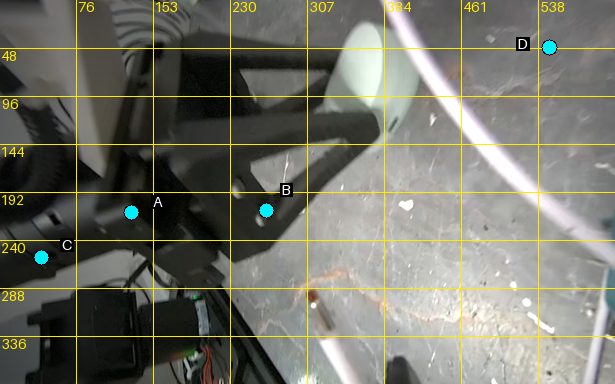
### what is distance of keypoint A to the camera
Approximately 149 mm.

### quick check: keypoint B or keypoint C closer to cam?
Keypoint B, I think.

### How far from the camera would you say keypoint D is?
About 186 mm.

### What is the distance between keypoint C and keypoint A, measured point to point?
Approximately 96 mm.

